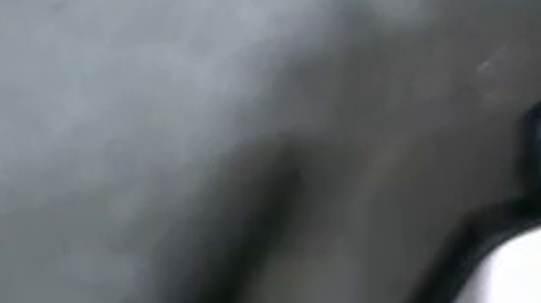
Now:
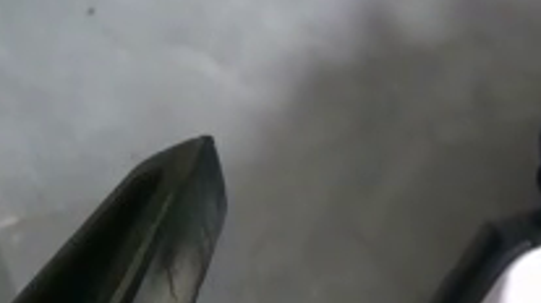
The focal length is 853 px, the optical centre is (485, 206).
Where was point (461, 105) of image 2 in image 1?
[438, 95]
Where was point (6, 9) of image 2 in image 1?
out of view
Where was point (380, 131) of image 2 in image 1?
[357, 122]
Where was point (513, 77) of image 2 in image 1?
[490, 65]
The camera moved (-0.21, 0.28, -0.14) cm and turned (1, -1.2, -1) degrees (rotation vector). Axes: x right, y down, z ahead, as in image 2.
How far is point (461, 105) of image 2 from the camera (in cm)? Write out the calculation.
In image 1: (438, 95)
Lens distortion: small
With the camera's turn undone = (438, 95) rotated by (-1, 1.2, 1) degrees = (458, 110)
Disparity in y = 110 - 105 = 5 px, too small to triangulate
Depth ≈ 63.2 cm
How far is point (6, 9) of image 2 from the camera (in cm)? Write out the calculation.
In image 1: out of view, so can't triangulate
Depth ≈ 57.0 cm
